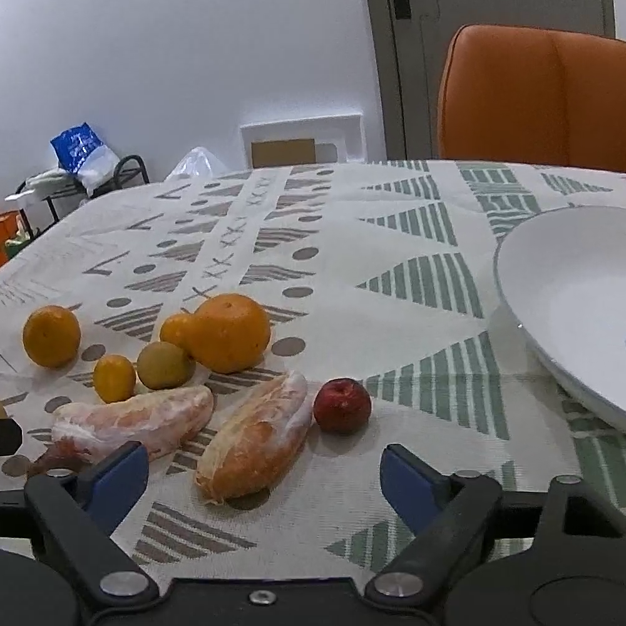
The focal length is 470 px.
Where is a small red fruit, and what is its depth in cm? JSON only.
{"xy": [342, 405], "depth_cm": 19.5}
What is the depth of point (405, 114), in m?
1.48
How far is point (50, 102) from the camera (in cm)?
180.0
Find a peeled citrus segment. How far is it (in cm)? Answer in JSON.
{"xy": [256, 435], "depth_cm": 18.4}
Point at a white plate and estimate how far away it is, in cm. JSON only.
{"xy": [625, 325], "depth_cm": 20.6}
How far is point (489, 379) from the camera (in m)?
0.20
